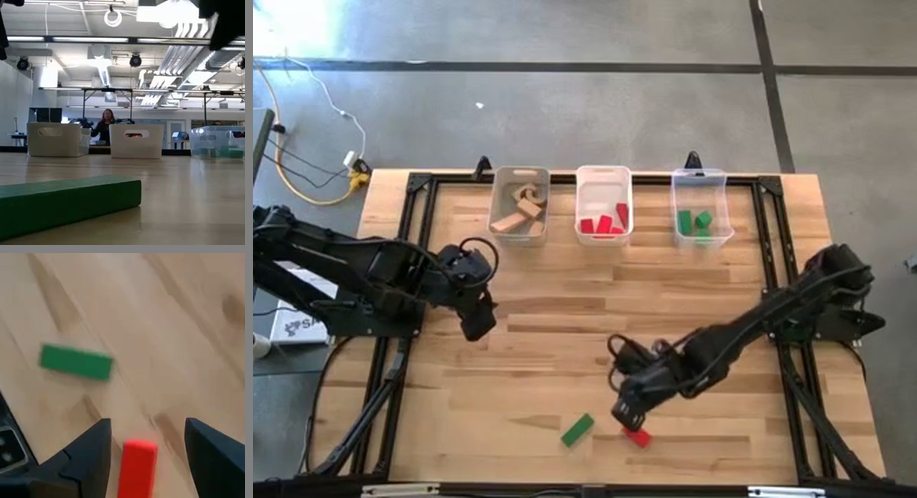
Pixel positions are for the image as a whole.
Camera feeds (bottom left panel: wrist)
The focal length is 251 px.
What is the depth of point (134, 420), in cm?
24.0
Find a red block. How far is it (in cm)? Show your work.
Pixel: (136, 475)
Opposite edges: (119, 473), (154, 478)
Span in the image = √((154 - 119)² + (478 - 473)²) = 35 px
True span ≈ 3.1 cm
Depth = focal length × true span / span in the image = 251 × 3.1 / 35 = 22.2 cm
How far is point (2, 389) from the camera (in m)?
0.29
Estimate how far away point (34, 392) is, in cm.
27.7
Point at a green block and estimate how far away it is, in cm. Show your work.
Pixel: (76, 361)
Opposite edges: (73, 374), (78, 349)
Span in the image = √((78 - 73)² + (374 - 349)²) = 25 px
True span ≈ 2.5 cm
Depth = focal length × true span / span in the image = 251 × 2.5 / 25 = 25.1 cm
